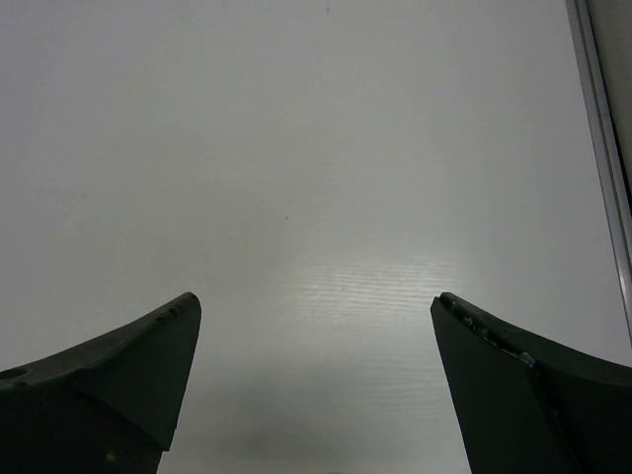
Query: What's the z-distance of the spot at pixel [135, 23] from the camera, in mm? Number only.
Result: 418
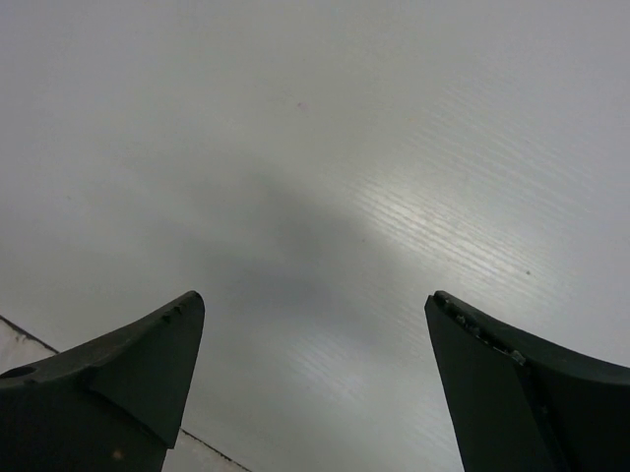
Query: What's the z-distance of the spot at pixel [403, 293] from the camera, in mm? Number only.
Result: 275
